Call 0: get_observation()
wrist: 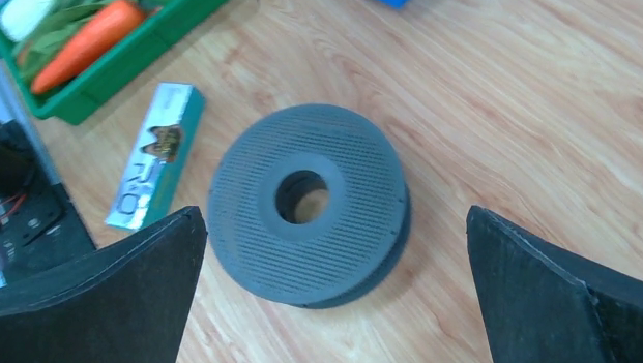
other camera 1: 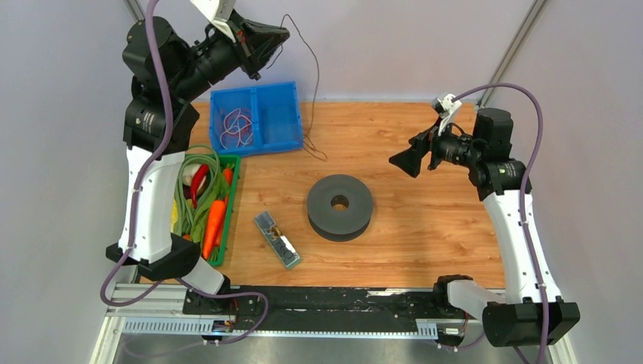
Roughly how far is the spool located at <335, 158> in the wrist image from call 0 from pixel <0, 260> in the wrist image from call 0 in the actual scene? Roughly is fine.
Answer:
Approx. 46 centimetres
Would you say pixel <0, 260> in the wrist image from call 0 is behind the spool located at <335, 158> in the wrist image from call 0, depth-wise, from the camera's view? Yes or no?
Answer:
Yes
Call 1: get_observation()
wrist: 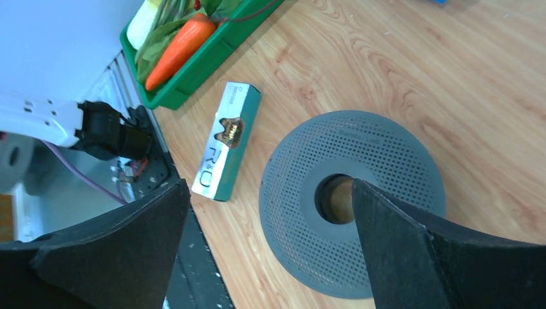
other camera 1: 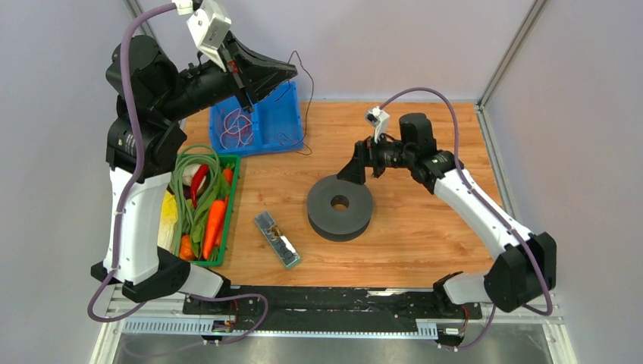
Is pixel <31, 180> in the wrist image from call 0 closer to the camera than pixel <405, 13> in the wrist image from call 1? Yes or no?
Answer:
No
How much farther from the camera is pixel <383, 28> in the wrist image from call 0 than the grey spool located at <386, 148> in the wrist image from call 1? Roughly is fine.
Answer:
26 centimetres
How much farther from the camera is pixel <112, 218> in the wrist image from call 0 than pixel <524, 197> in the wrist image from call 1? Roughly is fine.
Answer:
24 centimetres
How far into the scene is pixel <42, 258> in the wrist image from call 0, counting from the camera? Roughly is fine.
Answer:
Approx. 56 centimetres
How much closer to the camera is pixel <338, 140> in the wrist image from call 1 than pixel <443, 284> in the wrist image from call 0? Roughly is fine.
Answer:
12 centimetres
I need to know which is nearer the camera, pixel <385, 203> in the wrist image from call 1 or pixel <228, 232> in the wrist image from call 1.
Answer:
Pixel <385, 203> in the wrist image from call 1
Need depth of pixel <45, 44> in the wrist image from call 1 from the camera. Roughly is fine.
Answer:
Approx. 61 centimetres
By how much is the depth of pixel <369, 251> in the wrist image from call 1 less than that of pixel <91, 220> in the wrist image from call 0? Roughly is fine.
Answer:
45 centimetres
